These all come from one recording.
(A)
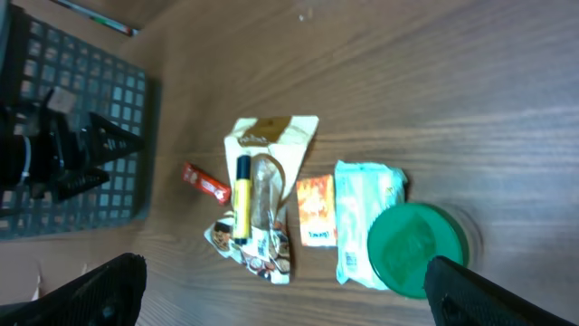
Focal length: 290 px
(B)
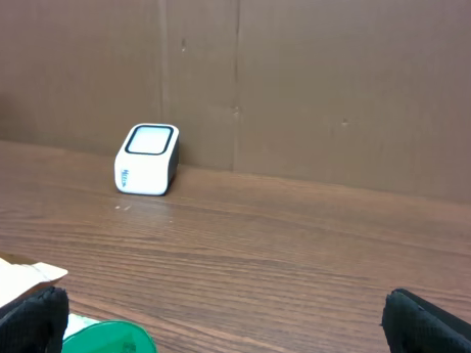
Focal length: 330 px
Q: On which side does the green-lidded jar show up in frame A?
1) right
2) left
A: 1
